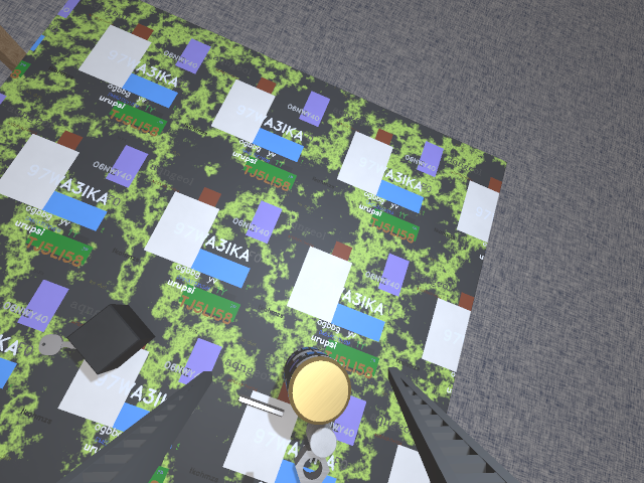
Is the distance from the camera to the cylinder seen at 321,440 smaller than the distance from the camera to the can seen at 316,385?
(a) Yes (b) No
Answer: b
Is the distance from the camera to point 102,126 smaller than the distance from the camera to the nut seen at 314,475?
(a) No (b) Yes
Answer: a
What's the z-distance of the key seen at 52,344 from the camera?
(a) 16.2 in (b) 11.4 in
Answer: a
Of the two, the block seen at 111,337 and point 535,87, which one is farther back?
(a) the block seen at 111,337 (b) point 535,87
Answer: b
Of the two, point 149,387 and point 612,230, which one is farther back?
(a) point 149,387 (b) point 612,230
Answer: b
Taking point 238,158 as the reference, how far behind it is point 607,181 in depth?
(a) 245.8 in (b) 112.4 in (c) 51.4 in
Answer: c
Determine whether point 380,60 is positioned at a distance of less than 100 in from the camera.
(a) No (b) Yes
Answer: b
